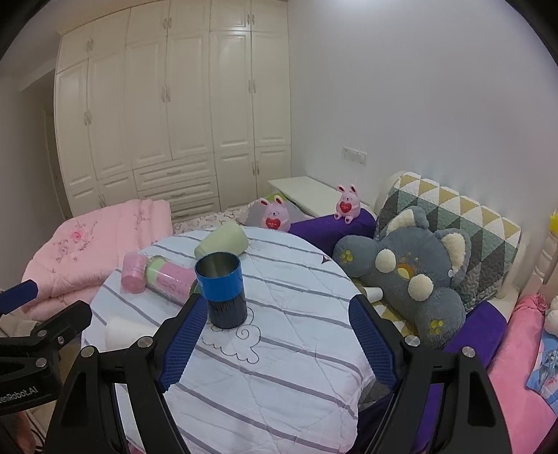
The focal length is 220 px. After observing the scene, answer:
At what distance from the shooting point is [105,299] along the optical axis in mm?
347

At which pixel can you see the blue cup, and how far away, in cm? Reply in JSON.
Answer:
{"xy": [223, 290], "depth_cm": 28.1}

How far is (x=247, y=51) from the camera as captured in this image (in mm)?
1598

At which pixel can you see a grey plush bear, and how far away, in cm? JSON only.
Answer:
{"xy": [414, 270], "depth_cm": 65.8}

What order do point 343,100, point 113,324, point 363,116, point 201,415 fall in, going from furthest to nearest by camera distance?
point 343,100
point 363,116
point 113,324
point 201,415

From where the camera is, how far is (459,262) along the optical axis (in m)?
0.55

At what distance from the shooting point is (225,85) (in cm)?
168.6

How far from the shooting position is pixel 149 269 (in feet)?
1.20

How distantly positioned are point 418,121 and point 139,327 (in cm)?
130.2

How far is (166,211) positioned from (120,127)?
1.00m

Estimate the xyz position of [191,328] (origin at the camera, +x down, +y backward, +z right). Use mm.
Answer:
(46, -88, -40)

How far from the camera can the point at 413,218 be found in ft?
2.44

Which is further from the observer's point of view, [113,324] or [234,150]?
[234,150]

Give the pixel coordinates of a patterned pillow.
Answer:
(471,224)

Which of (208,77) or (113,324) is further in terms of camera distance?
(208,77)

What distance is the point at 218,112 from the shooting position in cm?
178.0

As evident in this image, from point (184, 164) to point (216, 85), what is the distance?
79.5 centimetres

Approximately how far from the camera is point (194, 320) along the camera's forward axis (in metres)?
0.09

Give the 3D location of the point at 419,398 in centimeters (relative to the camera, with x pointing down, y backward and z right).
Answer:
(5.0, -4.1, 4.3)

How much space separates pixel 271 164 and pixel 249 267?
6.217 ft
